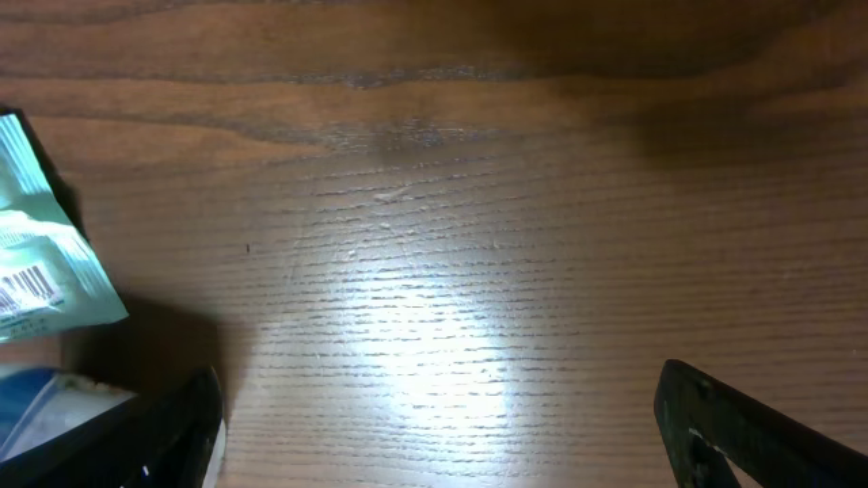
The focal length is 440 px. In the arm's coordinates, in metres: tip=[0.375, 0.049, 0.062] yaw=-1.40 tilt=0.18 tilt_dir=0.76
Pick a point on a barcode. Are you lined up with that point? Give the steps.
Barcode: pixel (29, 289)
Spot straight below the gripper: (450, 280)
Gap right in the picture ≈ -0.160 m
Gap up in the picture ≈ -0.006 m
Picture right, in the arm's axes = (cos(yaw), sin(yaw)) = (cos(-1.40), sin(-1.40)) = (0.170, -0.985)
Picture up, in the arm's axes = (-sin(yaw), cos(yaw)) = (0.985, 0.170)
Move = gap right · picture right + gap up · picture up = -0.160 · (0.170, -0.985) + (-0.006) · (0.985, 0.170) = (-0.033, 0.157) m
New position = tip + move = (0.375, 0.049) + (-0.033, 0.157) = (0.342, 0.206) m
Length of the move = √((-0.033)² + 0.157²) = 0.160 m
Lined up (within 0.02 m)? 0.160 ≥ 0.02, so no
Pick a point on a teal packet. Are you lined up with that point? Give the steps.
Teal packet: pixel (58, 296)
Spot straight below the gripper: (450, 280)
Gap right in the picture ≈ -0.157 m
Gap up in the picture ≈ -0.011 m
Picture right, in the arm's axes = (cos(yaw), sin(yaw)) = (cos(-1.40), sin(-1.40)) = (0.170, -0.985)
Picture up, in the arm's axes = (-sin(yaw), cos(yaw)) = (0.985, 0.170)
Move = gap right · picture right + gap up · picture up = -0.157 · (0.170, -0.985) + (-0.011) · (0.985, 0.170) = (-0.038, 0.153) m
New position = tip + move = (0.375, 0.049) + (-0.038, 0.153) = (0.337, 0.202) m
Length of the move = √((-0.038)² + 0.153²) = 0.158 m
Lined up (within 0.02 m)? 0.158 ≥ 0.02, so no
